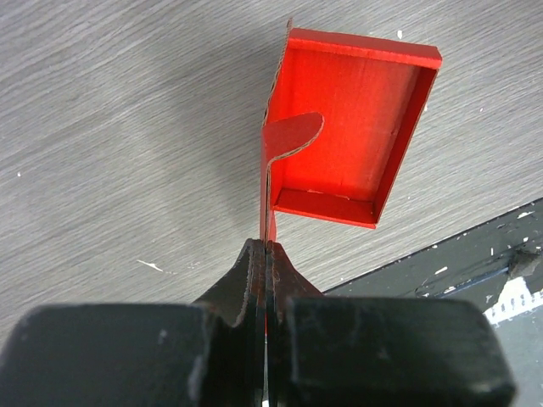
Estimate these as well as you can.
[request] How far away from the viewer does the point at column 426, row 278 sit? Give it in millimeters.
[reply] It's 333 mm away.
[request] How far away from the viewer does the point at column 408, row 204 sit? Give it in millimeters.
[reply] It's 301 mm away.
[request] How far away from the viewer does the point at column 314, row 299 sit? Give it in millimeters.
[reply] It's 35 mm away.
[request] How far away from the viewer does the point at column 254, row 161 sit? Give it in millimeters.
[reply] It's 274 mm away.
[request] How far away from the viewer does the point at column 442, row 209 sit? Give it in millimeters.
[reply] It's 306 mm away.
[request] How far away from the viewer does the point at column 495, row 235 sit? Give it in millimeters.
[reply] It's 322 mm away.
